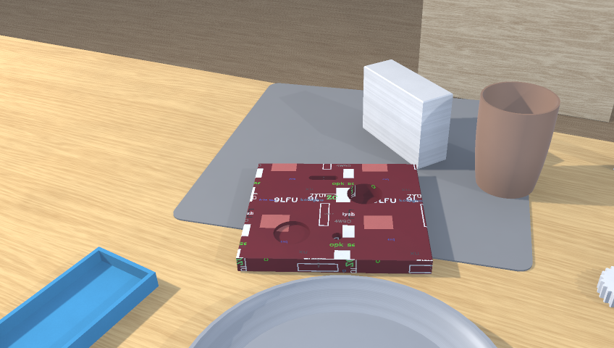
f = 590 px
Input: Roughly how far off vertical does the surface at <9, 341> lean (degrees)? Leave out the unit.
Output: 90
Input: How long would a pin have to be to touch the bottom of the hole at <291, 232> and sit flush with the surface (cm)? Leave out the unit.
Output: 0.3
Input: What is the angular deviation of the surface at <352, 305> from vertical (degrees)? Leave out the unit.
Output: 61
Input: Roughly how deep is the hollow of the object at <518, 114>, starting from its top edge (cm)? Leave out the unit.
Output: 6.9
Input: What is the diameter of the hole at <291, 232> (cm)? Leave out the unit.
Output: 2.5
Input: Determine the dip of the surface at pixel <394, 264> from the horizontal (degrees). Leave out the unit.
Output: 89
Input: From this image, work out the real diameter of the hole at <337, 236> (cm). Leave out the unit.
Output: 0.7
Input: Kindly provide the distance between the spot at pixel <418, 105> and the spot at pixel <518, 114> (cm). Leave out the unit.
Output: 8.0
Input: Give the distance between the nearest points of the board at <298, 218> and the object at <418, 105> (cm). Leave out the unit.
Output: 1.0
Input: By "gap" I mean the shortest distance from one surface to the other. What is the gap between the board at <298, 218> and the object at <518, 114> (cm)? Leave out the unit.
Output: 4.5
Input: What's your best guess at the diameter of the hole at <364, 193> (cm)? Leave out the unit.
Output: 2.7
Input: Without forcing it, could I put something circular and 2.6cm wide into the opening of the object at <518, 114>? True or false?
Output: true
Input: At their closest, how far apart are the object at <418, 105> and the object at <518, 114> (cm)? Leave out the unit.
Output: 2.5
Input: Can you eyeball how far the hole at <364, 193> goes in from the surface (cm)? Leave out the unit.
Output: 1.0
